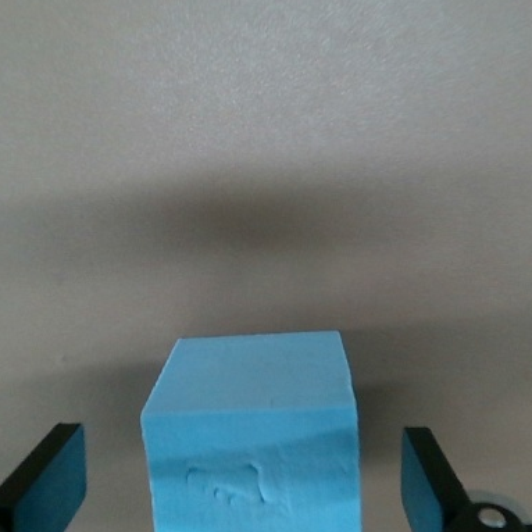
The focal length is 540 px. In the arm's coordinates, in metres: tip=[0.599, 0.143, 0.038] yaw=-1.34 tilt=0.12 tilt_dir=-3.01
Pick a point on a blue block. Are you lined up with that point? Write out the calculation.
Blue block: pixel (249, 416)
Going straight down, the gripper lands at: (245, 437)
Offset right in the picture ~ 0.003 m
Offset up in the picture ~ 0.017 m
Picture right, in the arm's axes = (cos(yaw), sin(yaw)) = (cos(-1.34), sin(-1.34)) = (0.229, -0.973)
Picture up, in the arm's axes = (-sin(yaw), cos(yaw)) = (0.973, 0.229)
Move = offset right * picture right + offset up * picture up = 0.003 * (0.229, -0.973) + 0.017 * (0.973, 0.229) = (0.017, 0.001) m
Target = tip + move = (0.599, 0.143) + (0.017, 0.001) = (0.616, 0.144) m
Distance to move = sqrt(0.017**2 + 0.001**2) = 0.017 m
Lined up (within 0.02 m)? 0.017 < 0.02, so yes
